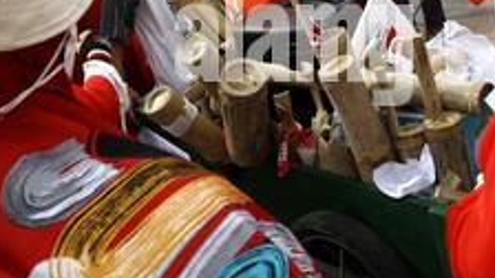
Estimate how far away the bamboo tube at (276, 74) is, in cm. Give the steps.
Opposite edges: (247, 60), (311, 66)
True size ~ 21.0 cm
Apparent size = sqrt((311 - 247)**2 + (66 - 60)**2) = 64 px
Focal length ~ 810 px
Distance from the camera = focal length * true size / apparent size = 810 * 21.0 / 64 = 265.8 cm
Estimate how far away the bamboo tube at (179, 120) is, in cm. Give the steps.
Opposite edges: (142, 97), (229, 160)
True size ~ 32.7 cm
Apparent size = sqrt((229 - 142)**2 + (160 - 97)**2) = 107 px
Distance from the camera = focal length * true size / apparent size = 810 * 32.7 / 107 = 247.5 cm
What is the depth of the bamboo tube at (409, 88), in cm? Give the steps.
Opposite edges: (363, 79), (484, 86)
True size ~ 34.6 cm
Apparent size = sqrt((484 - 363)**2 + (86 - 79)**2) = 121 px
Distance from the camera = focal length * true size / apparent size = 810 * 34.6 / 121 = 231.6 cm
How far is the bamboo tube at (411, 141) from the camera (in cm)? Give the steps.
Opposite edges: (409, 124), (409, 159)
True size ~ 9.9 cm
Apparent size = 159 - 124 = 35 px
Distance from the camera = focal length * true size / apparent size = 810 * 9.9 / 35 = 229.1 cm
